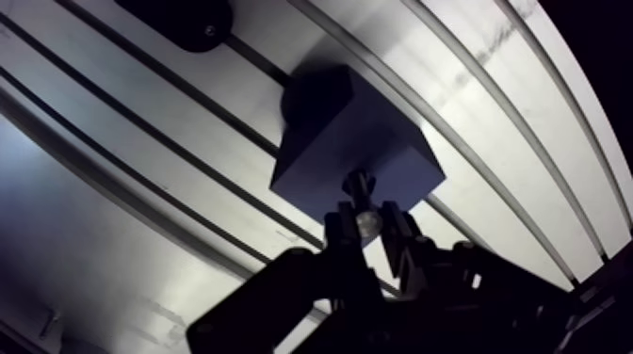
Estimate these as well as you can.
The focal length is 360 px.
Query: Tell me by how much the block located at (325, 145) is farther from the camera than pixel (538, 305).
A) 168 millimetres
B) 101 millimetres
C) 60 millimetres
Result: B
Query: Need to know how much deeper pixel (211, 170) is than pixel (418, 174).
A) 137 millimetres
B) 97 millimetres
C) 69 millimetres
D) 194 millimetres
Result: B
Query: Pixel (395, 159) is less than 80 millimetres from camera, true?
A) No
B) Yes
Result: A
